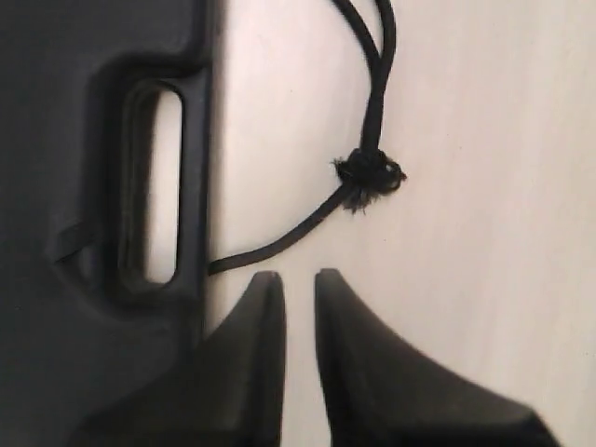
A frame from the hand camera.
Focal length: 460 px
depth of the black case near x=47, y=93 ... 185 mm
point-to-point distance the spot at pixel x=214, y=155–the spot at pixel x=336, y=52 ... 84 mm
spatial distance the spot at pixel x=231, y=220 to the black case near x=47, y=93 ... 102 mm
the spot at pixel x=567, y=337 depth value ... 258 mm
